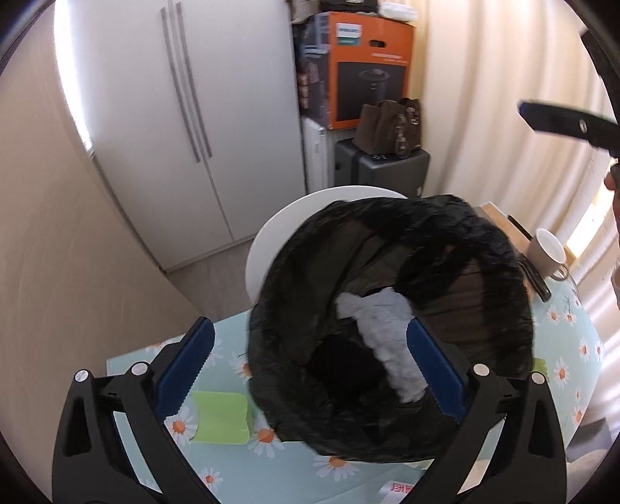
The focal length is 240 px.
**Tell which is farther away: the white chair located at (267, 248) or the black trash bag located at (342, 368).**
the white chair

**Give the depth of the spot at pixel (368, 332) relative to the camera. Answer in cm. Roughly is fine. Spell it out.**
twenty-eight centimetres

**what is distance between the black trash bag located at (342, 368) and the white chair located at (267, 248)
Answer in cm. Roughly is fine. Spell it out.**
twenty-five centimetres

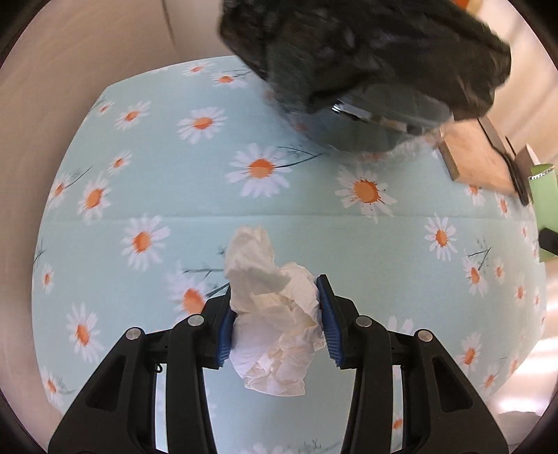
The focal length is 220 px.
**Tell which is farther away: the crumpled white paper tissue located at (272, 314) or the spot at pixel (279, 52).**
the spot at pixel (279, 52)

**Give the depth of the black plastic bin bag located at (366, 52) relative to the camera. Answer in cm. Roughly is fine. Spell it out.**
eight centimetres

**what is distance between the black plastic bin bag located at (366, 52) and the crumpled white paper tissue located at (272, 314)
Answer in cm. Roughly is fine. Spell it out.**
thirteen centimetres

